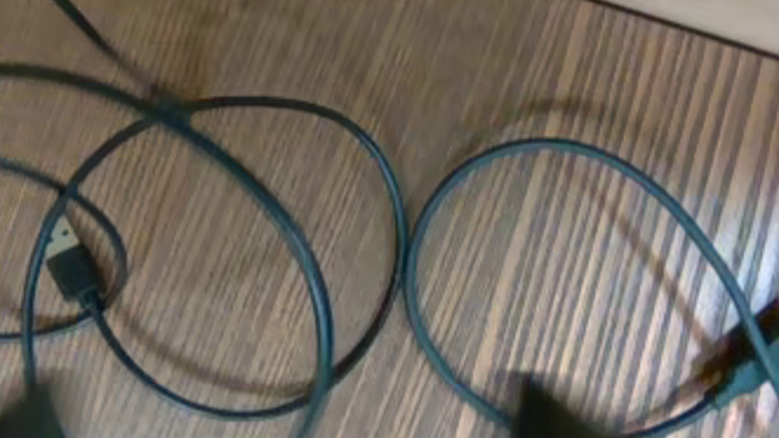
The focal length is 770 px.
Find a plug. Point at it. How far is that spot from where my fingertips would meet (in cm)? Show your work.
Where the fingertips would meet: at (294, 408), depth ≈ 9.5 cm
Plug: at (71, 262), depth ≈ 27.8 cm
Forward = object depth - fingertip depth = 27.8 - 9.5 = 18.3 cm
Right of the fingertips ≈ -8.2 cm
Down from the fingertips ≈ 1.4 cm
Distance = √(forward² + right² + down²) = √(18.3² + (-8.2)² + 1.4²) = 20.1 cm
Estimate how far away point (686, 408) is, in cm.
26.3
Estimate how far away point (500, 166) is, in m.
0.277
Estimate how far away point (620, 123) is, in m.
0.277
